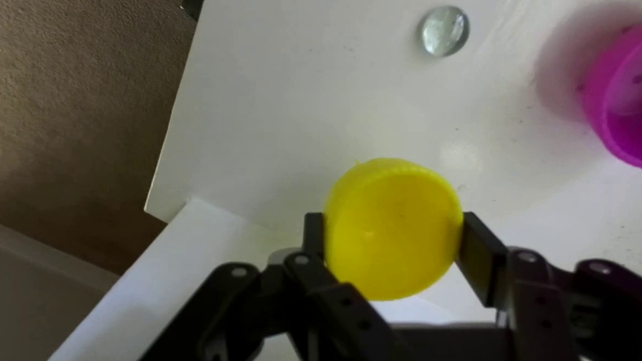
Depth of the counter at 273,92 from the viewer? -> Approximately 8.0 inches.
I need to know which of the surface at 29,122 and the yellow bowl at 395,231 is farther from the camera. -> Probably the surface at 29,122.
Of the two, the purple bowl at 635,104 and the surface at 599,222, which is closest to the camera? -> It's the purple bowl at 635,104.
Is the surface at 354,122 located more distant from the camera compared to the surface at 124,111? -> No
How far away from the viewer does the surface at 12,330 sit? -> It's 51.7 inches away.
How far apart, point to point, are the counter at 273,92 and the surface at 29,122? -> Straight line: 57.3 inches.
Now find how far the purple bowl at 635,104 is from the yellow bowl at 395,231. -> Straight line: 5.2 inches.
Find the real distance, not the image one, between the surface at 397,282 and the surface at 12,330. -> My estimate is 64.0 inches.
